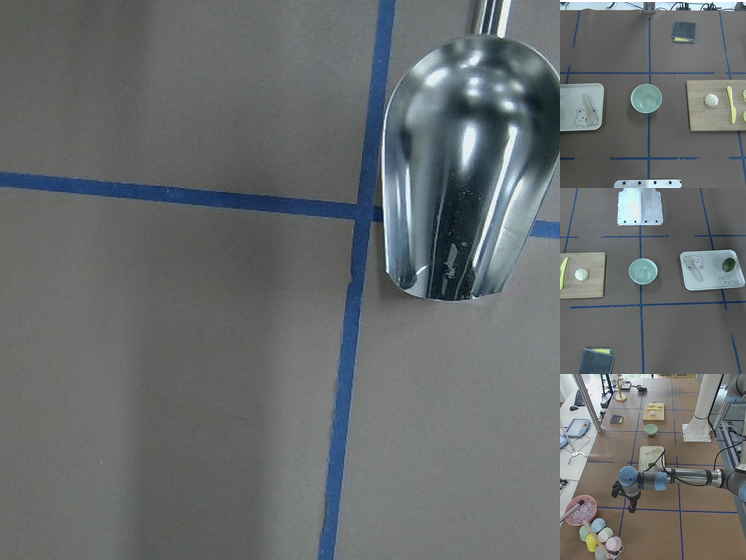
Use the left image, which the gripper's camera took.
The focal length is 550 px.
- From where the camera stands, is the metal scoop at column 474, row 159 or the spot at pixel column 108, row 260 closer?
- The metal scoop at column 474, row 159
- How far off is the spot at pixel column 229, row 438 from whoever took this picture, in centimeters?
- 36.0 cm
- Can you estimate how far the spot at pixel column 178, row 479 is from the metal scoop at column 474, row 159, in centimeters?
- 27.0 cm
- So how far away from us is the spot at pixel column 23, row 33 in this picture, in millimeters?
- 367 mm
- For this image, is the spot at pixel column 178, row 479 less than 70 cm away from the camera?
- Yes
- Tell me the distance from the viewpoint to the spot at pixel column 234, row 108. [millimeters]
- 357 mm
